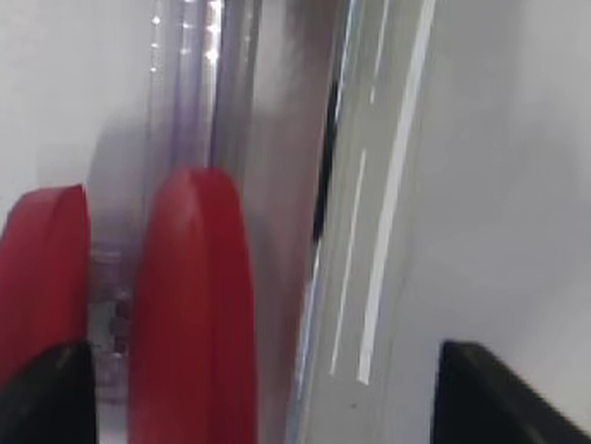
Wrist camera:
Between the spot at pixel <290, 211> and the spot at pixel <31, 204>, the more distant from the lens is the spot at pixel <290, 211>.
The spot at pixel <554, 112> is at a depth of 188mm.
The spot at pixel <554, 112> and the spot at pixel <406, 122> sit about 33mm from each other.
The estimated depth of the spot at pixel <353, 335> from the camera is 202mm.
